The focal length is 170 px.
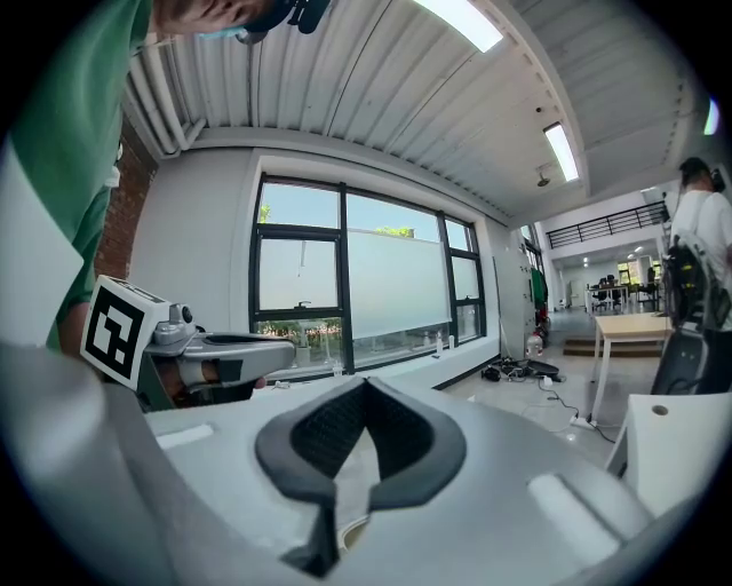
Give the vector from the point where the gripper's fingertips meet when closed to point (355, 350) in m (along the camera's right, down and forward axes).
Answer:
(-0.139, 0.565, 1.694)

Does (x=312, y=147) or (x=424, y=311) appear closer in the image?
(x=312, y=147)

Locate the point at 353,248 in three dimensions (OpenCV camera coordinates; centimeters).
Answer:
(-16.5, -50.2, 189.2)

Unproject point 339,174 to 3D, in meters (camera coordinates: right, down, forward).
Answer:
(-0.329, -1.327, 1.681)

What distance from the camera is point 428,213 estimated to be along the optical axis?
8.110ft

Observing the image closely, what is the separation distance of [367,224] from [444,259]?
129.1 cm

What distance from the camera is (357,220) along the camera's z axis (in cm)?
196.6

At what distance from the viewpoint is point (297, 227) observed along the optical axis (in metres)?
1.605

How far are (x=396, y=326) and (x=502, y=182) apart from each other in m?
2.790

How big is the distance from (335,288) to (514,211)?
3970mm

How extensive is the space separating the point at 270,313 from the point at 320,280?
57.7 centimetres

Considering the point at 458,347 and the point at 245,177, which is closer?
the point at 245,177

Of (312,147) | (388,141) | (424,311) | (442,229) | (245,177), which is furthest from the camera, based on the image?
(442,229)

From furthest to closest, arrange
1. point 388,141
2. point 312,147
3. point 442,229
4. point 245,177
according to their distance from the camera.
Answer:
1. point 442,229
2. point 388,141
3. point 312,147
4. point 245,177

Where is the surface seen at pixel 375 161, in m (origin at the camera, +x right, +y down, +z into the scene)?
(0.078, -1.469, 1.646)

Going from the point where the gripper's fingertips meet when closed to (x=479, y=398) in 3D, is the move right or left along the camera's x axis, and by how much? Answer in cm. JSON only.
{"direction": "right", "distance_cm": 120.7}

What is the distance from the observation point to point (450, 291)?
243.0cm

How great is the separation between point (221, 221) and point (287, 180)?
895 mm

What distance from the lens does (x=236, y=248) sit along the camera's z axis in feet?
3.708

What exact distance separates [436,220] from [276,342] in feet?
9.662

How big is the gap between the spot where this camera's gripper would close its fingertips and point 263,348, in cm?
9.2

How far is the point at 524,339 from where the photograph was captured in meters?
2.096

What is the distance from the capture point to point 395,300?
2058 millimetres

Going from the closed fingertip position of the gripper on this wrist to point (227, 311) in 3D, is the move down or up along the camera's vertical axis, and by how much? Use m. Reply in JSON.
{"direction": "down", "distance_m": 0.084}

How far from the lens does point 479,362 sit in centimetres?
222.1

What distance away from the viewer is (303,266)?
1.644 m

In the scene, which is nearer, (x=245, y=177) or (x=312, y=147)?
(x=245, y=177)
